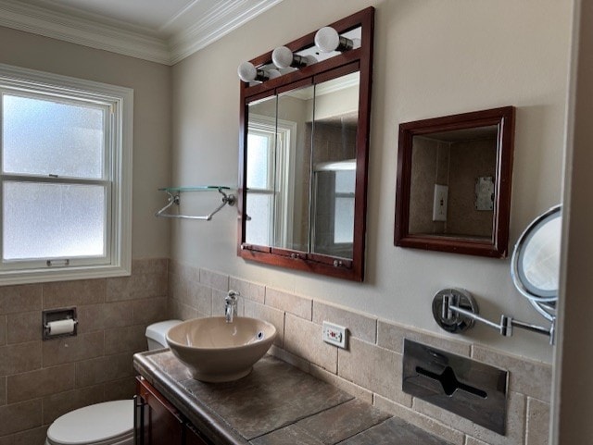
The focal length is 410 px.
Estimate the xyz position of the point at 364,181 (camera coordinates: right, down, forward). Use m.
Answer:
(0.24, -0.14, 1.46)

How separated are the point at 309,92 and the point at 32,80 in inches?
63.1

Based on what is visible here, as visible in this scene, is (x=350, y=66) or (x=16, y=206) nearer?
(x=350, y=66)

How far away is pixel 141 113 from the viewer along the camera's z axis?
264 cm

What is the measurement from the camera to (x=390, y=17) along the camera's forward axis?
1397 millimetres

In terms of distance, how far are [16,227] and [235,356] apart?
1.66 m

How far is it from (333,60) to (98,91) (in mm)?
1593

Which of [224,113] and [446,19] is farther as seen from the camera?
[224,113]

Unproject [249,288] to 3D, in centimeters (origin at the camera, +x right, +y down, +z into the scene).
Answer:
(-23, 32, 203)

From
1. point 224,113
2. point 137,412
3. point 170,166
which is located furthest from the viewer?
point 170,166

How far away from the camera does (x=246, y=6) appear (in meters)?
2.02

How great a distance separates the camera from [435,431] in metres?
1.26

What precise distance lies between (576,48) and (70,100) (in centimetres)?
267

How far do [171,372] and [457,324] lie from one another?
1096mm

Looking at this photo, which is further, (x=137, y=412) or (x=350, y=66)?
(x=137, y=412)

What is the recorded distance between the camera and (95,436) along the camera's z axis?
195cm

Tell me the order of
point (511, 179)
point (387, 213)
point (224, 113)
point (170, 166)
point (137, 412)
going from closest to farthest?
1. point (511, 179)
2. point (387, 213)
3. point (137, 412)
4. point (224, 113)
5. point (170, 166)

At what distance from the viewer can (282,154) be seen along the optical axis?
1884mm

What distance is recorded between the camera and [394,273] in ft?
4.55

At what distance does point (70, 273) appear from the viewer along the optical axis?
243 centimetres

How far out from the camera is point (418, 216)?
1.34 m

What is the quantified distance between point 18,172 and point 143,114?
78 cm

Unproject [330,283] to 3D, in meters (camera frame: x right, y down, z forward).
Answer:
(0.13, 0.24, 1.62)
